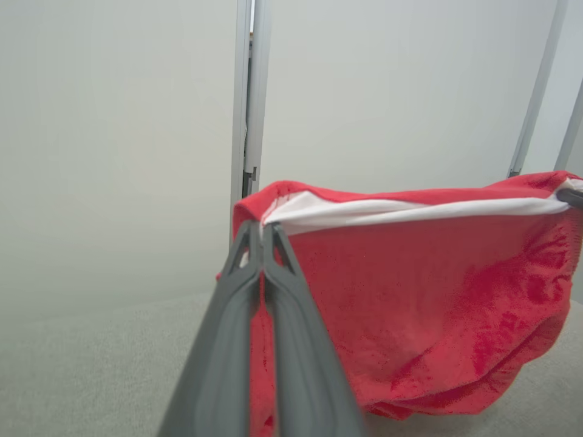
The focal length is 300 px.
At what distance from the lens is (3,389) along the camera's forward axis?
25.3 centimetres

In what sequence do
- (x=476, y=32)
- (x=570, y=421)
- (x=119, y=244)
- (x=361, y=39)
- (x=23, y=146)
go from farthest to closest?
(x=476, y=32)
(x=361, y=39)
(x=119, y=244)
(x=23, y=146)
(x=570, y=421)

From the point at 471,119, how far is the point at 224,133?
82.5 cm

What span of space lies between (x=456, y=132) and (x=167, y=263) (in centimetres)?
94.5

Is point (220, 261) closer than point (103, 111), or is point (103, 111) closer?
point (103, 111)

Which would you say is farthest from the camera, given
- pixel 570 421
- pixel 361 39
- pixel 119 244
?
pixel 361 39

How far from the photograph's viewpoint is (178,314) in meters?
0.396

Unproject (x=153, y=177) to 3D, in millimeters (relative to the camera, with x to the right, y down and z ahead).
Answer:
(-285, -84, 590)

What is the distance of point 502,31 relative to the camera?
36.51 inches

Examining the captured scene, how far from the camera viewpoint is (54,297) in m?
0.574

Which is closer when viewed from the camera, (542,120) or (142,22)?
(142,22)

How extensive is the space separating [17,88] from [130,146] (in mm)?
197

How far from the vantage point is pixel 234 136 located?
644 millimetres

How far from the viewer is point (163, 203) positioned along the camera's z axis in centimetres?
61.6

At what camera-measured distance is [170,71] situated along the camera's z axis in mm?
544

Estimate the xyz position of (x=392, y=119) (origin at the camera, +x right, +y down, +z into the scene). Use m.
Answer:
(0.277, -0.273, 0.835)

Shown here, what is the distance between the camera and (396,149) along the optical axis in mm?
879

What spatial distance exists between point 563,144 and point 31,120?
158.2 cm

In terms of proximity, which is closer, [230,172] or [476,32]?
[230,172]

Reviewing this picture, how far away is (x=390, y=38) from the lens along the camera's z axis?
2.448ft

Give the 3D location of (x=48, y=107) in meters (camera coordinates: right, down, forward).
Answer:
(-0.423, -0.194, 0.470)

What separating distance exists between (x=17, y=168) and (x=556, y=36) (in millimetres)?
1622

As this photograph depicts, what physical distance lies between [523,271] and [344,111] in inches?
23.45
